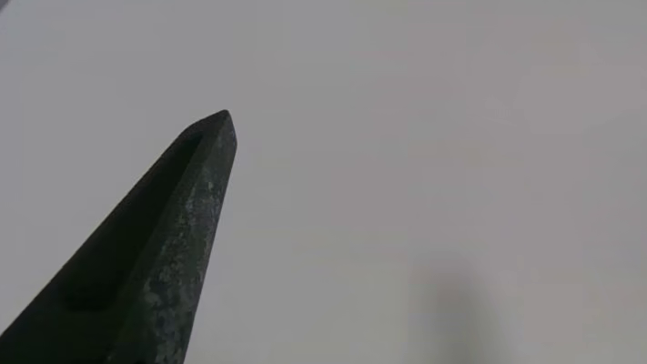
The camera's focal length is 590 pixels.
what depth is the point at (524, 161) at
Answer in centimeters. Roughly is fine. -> 23cm.
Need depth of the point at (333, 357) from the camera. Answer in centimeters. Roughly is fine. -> 19cm.
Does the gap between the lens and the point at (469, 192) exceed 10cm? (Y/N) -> Y.
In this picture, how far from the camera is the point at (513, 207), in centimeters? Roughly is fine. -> 22cm.
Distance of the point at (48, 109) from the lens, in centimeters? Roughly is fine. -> 30cm.
